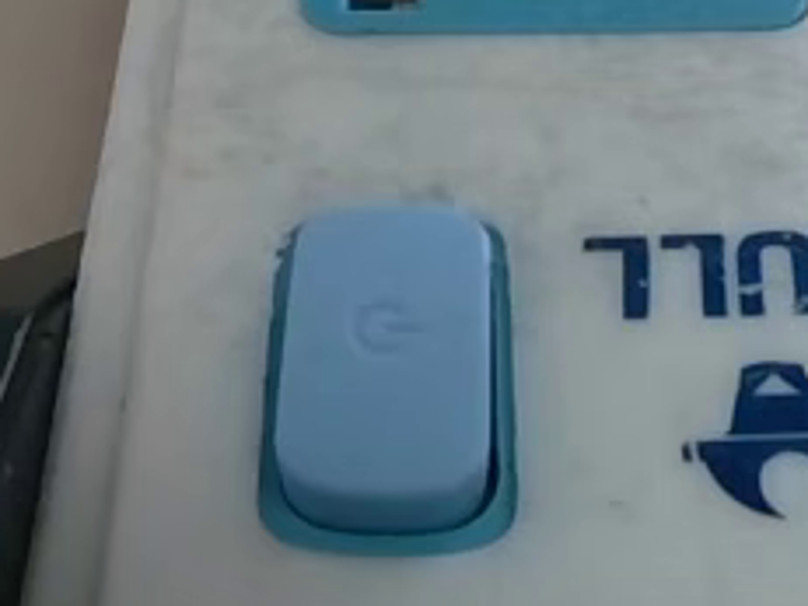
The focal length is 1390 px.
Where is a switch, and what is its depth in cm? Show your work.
Position in the image: (386, 306)
Opposite edges: (274, 371), (494, 371)
Size in the image = 494 - 274 = 220 px
Actual size: about 1.1 cm
Distance from the camera = focal length * actual size / size in the image = 1390 * 1.1 / 220 = 7.0 cm
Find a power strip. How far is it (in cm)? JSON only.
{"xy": [589, 478], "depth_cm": 6.8}
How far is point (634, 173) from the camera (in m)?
0.079
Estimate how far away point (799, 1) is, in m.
0.087
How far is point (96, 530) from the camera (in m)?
0.067
